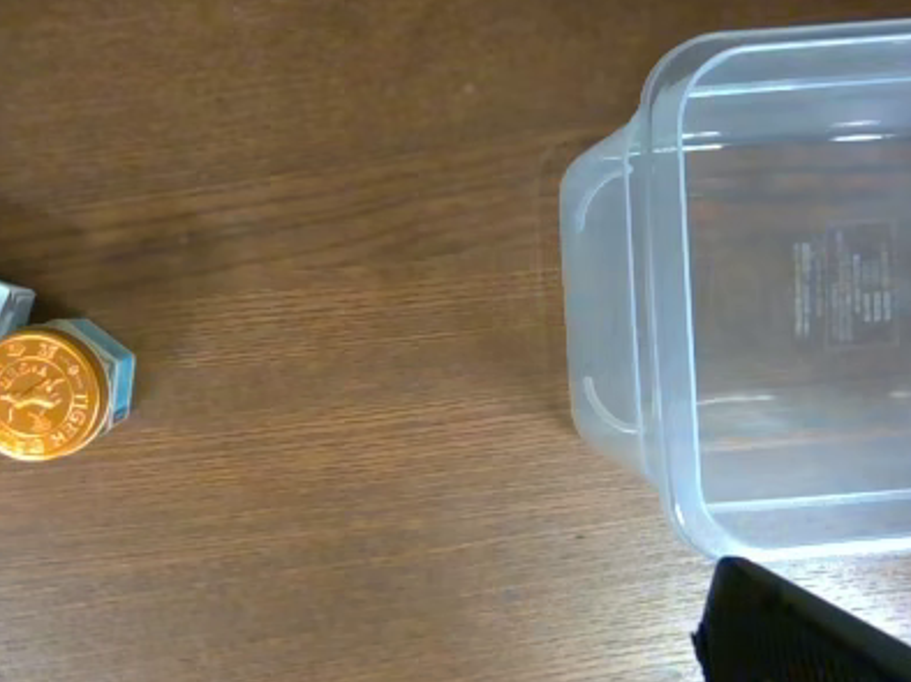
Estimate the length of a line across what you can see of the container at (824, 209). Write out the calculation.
Physical span ≈ 13.0 cm
Edge pixels: (816, 29), (848, 551)
Apparent span = √((848 − 816)² + (551 − 29)²) = 523 px
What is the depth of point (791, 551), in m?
0.186
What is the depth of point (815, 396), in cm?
28.9
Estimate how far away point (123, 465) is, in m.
0.273
